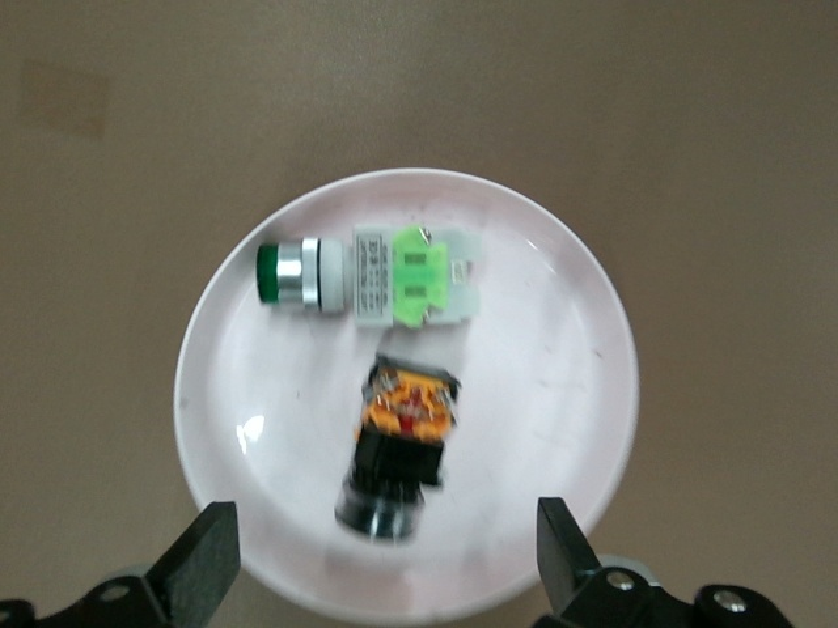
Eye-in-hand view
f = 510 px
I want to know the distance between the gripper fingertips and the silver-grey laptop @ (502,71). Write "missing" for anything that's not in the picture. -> missing
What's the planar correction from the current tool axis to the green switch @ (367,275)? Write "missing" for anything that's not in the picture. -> 1.0 cm left; 7.6 cm up.
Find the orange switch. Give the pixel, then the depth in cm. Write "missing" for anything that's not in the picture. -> (400,445), 19.2 cm
